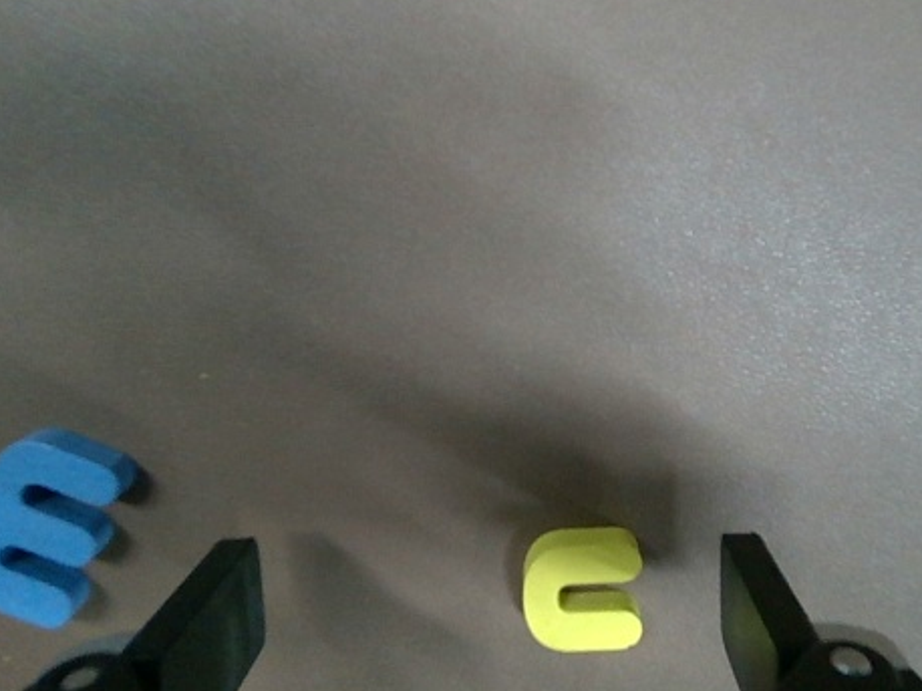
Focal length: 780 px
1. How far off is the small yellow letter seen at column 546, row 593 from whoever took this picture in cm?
In this image, the depth of the small yellow letter seen at column 546, row 593 is roughly 15.6 cm.
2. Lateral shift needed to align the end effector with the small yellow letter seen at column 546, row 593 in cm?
For the fingers to line up with the small yellow letter seen at column 546, row 593, the hand should shift 1.1 cm right.
